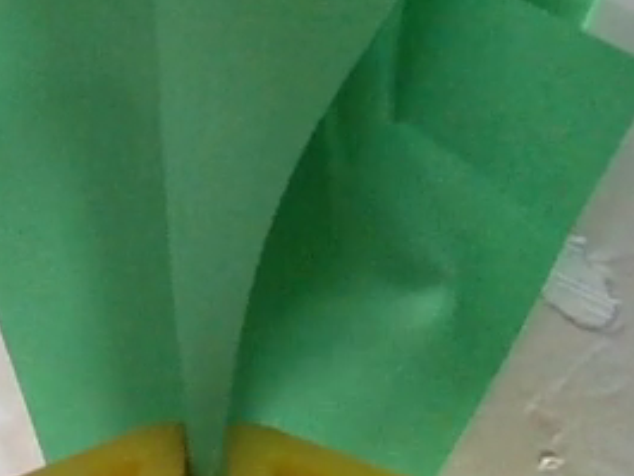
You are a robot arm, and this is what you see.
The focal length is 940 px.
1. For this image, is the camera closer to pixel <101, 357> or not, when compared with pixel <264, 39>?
no
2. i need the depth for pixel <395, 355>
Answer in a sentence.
The scene depth at pixel <395, 355> is 9.3 cm.
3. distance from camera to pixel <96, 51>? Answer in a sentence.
Looking through the camera, pixel <96, 51> is about 10.2 cm away.
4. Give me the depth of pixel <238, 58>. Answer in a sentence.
Along the camera's viewing axis, pixel <238, 58> is 9.2 cm out.
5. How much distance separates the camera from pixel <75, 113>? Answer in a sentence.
Pixel <75, 113> has a depth from the camera of 10.6 cm.
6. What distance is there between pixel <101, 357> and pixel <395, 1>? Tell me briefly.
Straight-line distance, pixel <101, 357> to pixel <395, 1>: 5.6 cm.
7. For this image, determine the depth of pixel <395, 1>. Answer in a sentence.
The image puts pixel <395, 1> at a depth of 8.3 cm.
